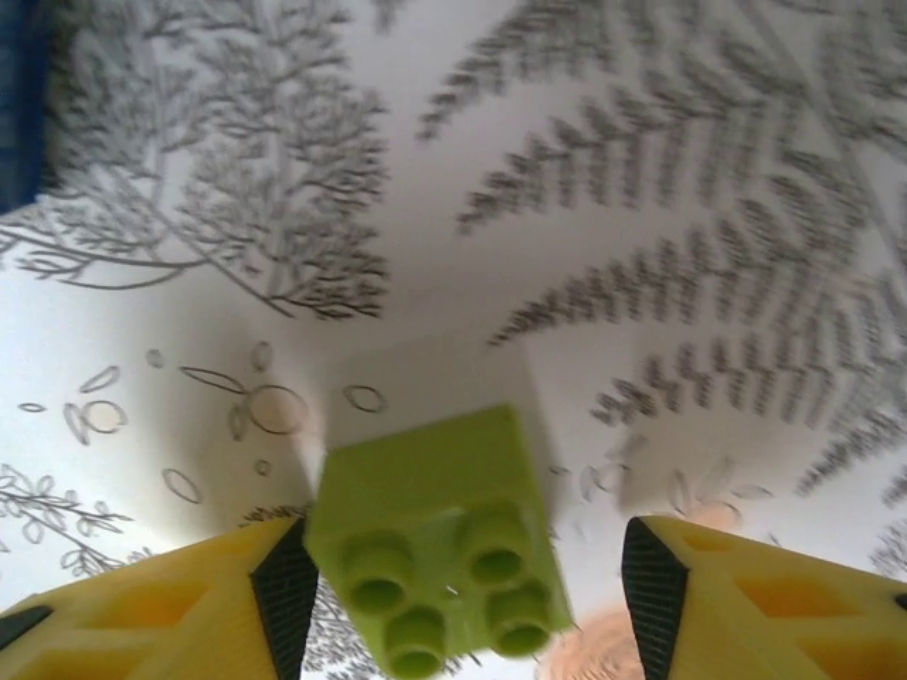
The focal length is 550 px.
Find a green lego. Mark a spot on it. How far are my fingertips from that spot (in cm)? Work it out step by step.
Where the fingertips would meet: at (468, 542), depth ≈ 9.4 cm
Green lego: at (427, 534), depth ≈ 7.5 cm
Forward = object depth − fingertip depth = 7.5 − 9.4 = -1.9 cm
Right of the fingertips ≈ -0.6 cm
Down from the fingertips ≈ -0.8 cm
Straight-line distance = √(forward² + right² + down²) = √((-1.9)² + (-0.6)² + (-0.8)²) = 2.1 cm
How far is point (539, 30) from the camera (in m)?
0.063
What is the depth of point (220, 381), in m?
0.081
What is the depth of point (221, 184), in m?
0.068
